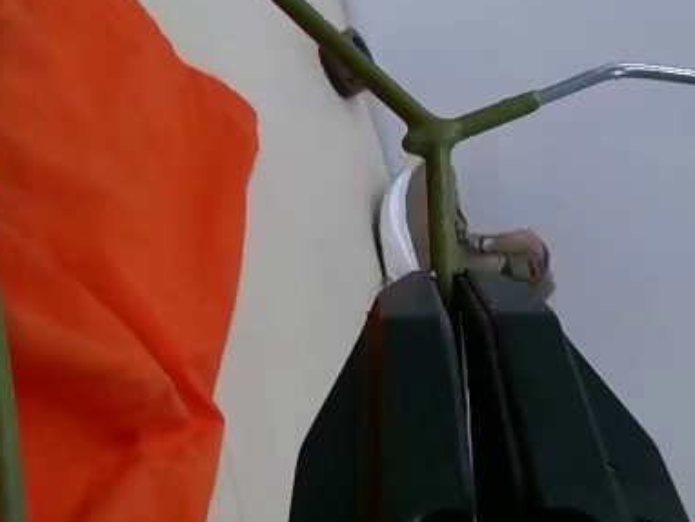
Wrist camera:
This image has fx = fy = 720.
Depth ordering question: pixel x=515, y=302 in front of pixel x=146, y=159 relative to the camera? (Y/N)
Y

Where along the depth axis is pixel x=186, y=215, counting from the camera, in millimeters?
~351 mm

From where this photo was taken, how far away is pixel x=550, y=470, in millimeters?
~62 mm

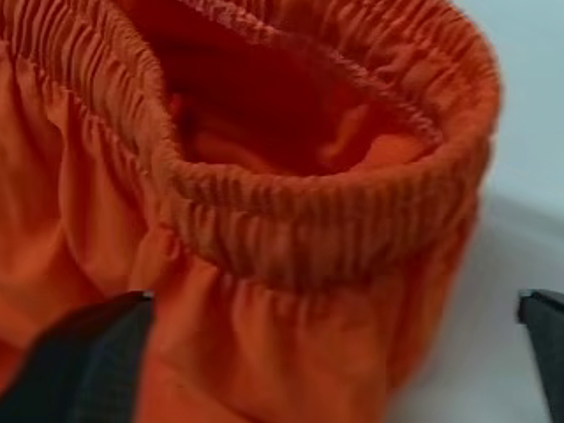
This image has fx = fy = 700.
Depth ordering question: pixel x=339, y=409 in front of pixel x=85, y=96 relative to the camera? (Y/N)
Y

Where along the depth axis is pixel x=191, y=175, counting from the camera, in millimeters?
~106 mm

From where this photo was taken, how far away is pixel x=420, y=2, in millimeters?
~122 mm

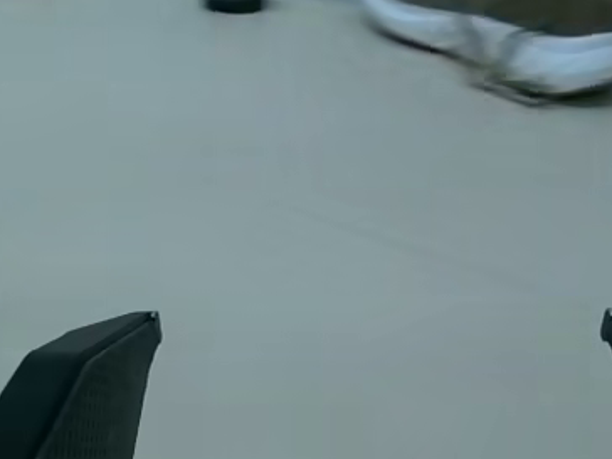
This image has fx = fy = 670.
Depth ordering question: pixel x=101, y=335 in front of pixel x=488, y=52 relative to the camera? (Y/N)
Y

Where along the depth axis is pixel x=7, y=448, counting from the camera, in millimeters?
~62 mm

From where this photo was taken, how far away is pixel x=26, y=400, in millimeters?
~68 mm

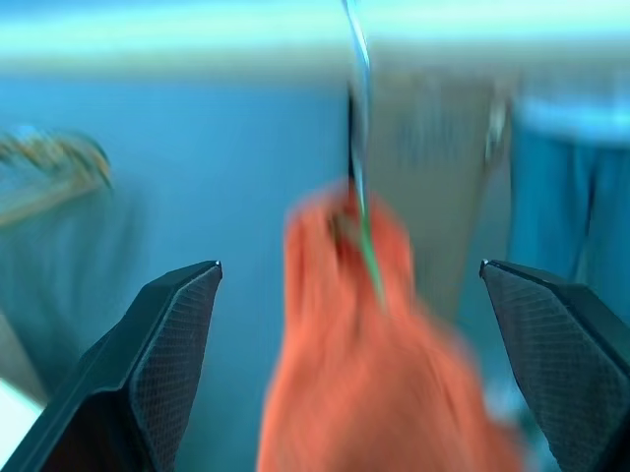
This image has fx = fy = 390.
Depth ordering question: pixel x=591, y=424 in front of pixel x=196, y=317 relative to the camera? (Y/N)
Y

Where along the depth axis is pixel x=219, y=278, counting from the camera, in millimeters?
~107 mm

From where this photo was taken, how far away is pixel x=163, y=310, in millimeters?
~73 mm

